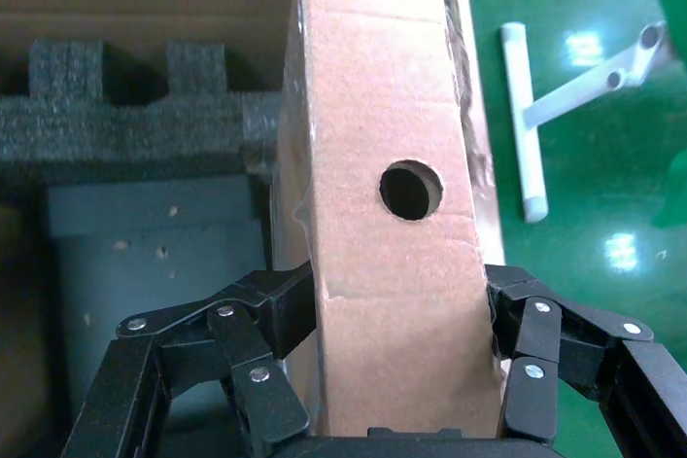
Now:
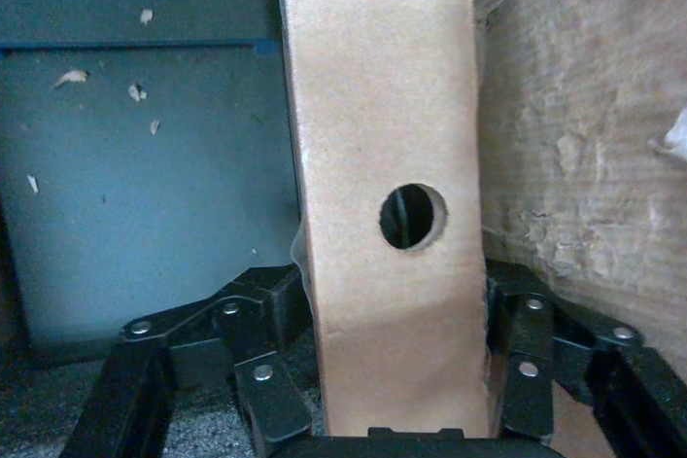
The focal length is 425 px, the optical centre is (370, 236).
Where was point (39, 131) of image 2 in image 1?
[95, 281]
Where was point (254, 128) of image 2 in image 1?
[240, 273]
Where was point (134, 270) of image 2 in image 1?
hidden
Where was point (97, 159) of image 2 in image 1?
[132, 299]
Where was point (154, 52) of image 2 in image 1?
[175, 227]
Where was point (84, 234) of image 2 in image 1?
hidden
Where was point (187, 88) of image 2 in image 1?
[195, 248]
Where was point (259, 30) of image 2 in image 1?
[247, 215]
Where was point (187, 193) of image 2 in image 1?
hidden
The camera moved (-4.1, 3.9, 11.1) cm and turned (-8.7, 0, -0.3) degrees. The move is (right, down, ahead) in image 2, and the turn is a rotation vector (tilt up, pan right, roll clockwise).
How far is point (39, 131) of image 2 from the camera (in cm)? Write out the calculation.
Match in image 1: (95, 281)
Lens distortion: small
Without the rotation = (95, 281) rotated by (8.7, 0, 0.3) degrees = (96, 215)
Parallax in y = 215 - 131 = 84 px
Pixels from centre = 215 - 236 = -21 px
Depth = (focal length * move down - pixels from centre * move ahead) / parallax = (425 * 3.9 - (-21) * 11.1) / 84 = (1657.5 - (-233.1)) / 84 = 1890.6 / 84 = 22.5 cm
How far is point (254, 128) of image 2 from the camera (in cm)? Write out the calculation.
Match in image 1: (240, 273)
Lens distortion: small
Without the rotation = (240, 273) rotated by (8.7, 0, 0.3) degrees = (240, 208)
Parallax in y = 208 - 128 = 80 px
Pixels from centre = 208 - 236 = -28 px
Depth = (focal length * move down - pixels from centre * move ahead) / parallax = (425 * 3.9 - (-28) * 11.1) / 80 = (1657.5 - (-310.8)) / 80 = 1968.3 / 80 = 24.6 cm
